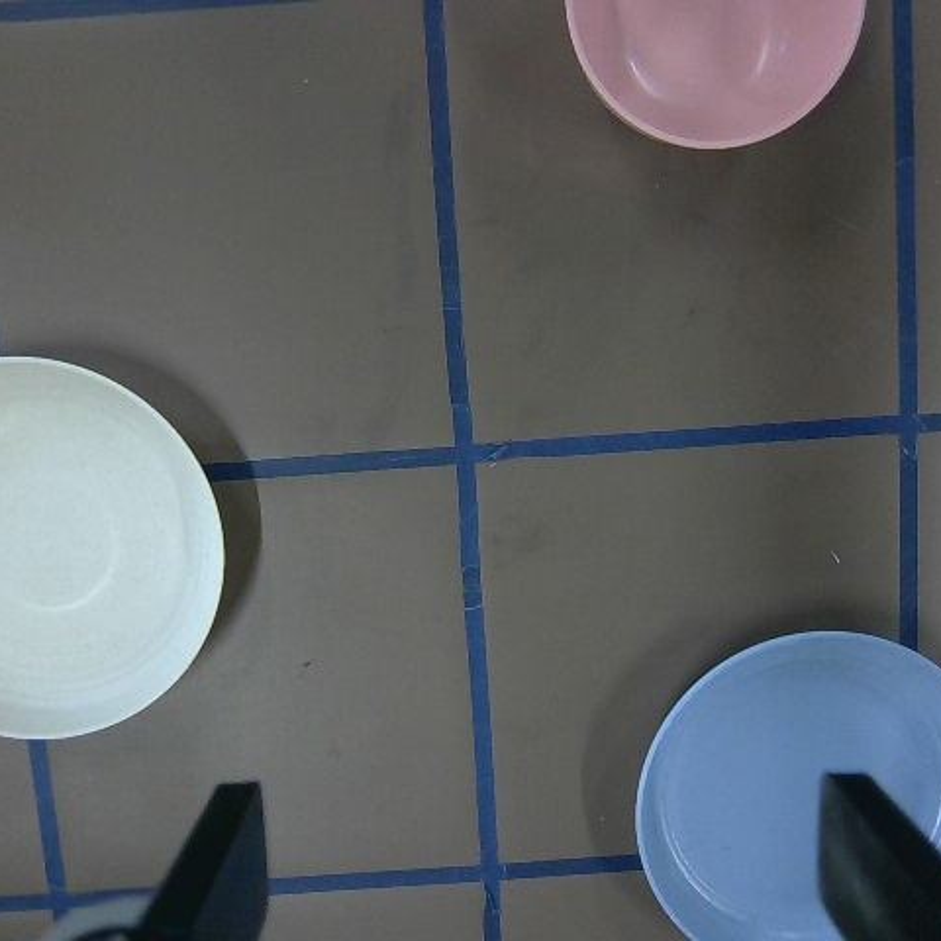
(1) Laying a cloth over one half of the frame, left or right, which half leaves the pink plate at (702,73) covered?
[A] right [B] left
Solution: [A] right
(2) Swinging the camera left or right: which one points it more away from the blue plate at (802,706)?
[A] left [B] right
Solution: [A] left
